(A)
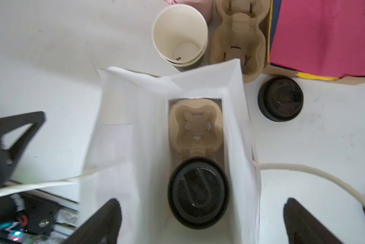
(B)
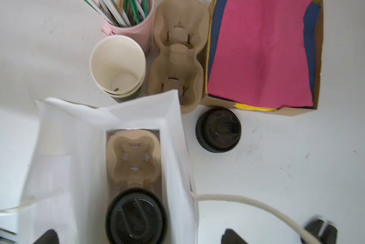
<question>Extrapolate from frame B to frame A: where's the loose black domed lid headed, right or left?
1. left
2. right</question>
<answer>2</answer>
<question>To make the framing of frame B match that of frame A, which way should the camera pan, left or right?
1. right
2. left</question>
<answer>2</answer>
